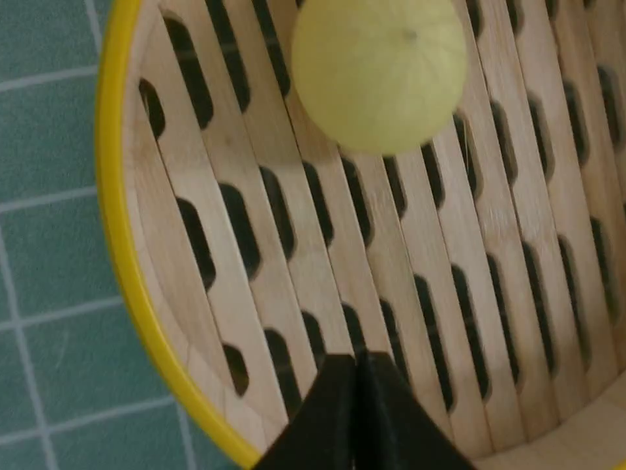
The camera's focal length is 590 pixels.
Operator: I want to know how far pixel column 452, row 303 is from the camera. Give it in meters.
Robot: 0.214m
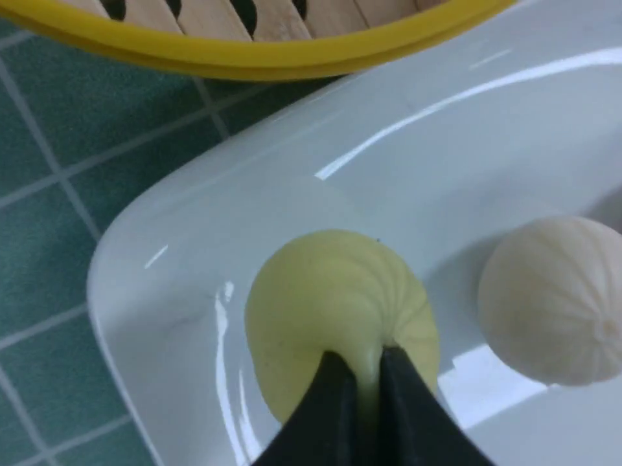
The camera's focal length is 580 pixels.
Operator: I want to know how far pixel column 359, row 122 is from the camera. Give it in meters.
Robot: 0.171m
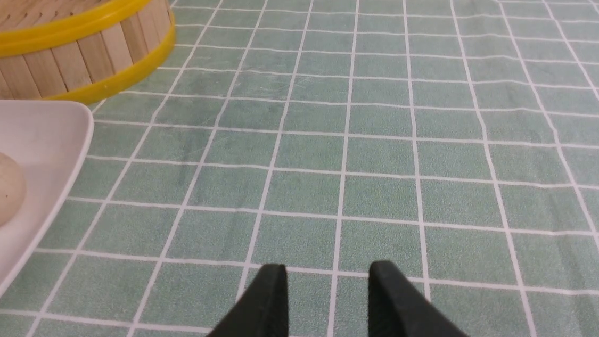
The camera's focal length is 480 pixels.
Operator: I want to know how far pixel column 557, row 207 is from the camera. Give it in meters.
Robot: 0.262m
